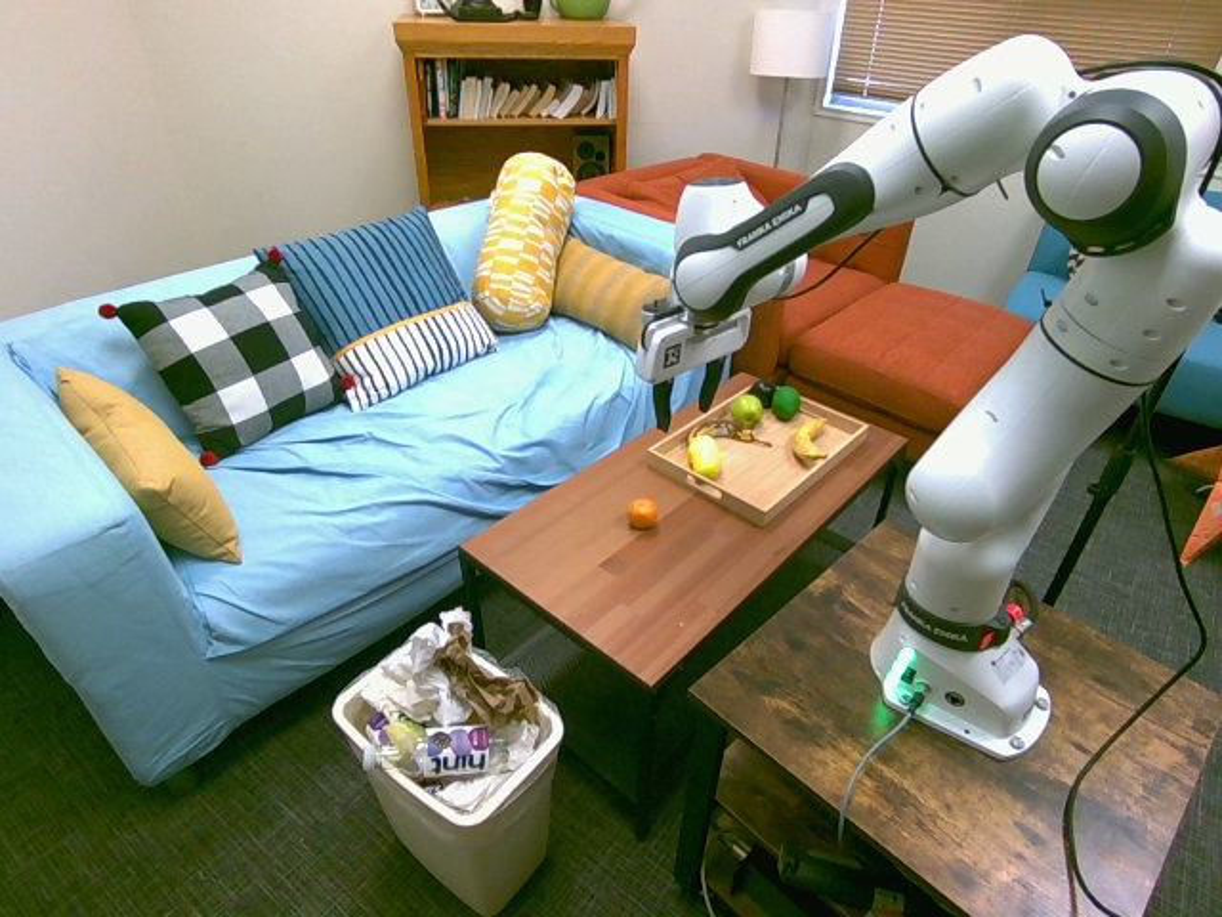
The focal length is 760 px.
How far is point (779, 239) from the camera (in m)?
0.791
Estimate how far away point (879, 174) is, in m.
0.728
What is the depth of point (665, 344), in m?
1.005
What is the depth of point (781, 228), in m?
0.785
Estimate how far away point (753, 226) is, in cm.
80.3
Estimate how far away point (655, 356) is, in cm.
100.3
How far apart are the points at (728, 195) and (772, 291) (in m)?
0.130
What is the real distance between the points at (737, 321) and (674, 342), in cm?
12.7
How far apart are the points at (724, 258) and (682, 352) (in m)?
0.218
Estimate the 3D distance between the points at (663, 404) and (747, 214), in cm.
28.7
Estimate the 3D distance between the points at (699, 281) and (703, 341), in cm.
20.7
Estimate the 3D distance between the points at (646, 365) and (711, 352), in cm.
12.1
